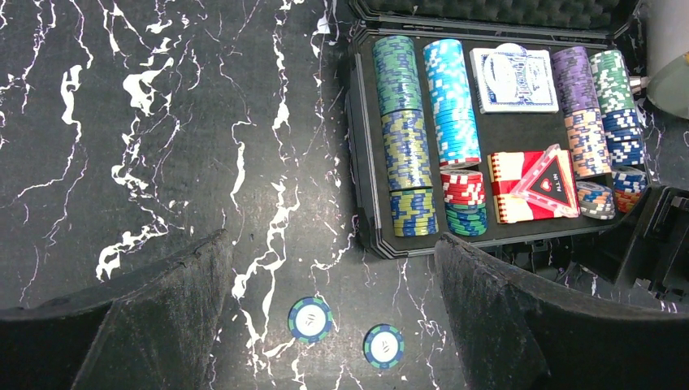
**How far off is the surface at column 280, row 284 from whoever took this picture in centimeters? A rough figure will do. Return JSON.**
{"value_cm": 32}

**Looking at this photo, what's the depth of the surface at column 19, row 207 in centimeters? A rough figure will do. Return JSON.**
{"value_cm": 27}

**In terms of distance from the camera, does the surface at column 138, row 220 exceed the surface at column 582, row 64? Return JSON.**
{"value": false}

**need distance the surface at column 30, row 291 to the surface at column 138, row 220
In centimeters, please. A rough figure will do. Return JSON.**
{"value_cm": 9}

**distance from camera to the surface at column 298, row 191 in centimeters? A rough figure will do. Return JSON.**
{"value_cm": 33}

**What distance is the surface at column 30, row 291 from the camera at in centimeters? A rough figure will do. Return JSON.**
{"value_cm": 27}

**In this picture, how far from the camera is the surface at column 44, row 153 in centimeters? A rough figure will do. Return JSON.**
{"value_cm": 28}

